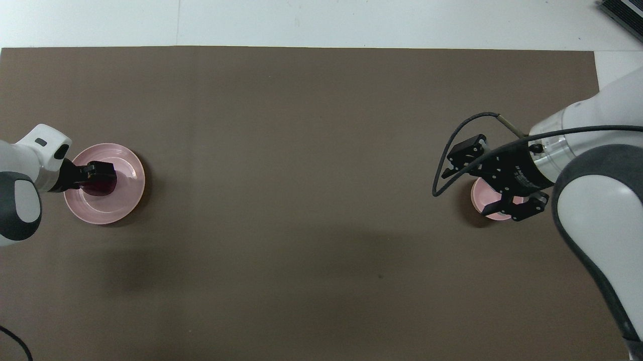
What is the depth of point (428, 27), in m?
0.948
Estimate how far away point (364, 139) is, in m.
0.896
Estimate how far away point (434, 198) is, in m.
0.878
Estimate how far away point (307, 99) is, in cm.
91.3
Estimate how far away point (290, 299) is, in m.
0.844
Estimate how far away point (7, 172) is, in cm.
55.0
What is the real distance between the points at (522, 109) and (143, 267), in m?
1.049
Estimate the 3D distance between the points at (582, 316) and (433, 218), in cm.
43.2
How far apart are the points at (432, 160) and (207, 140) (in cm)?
58.5
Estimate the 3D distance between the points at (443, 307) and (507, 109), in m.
0.540
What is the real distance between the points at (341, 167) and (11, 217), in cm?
64.3
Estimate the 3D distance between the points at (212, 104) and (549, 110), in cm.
89.1
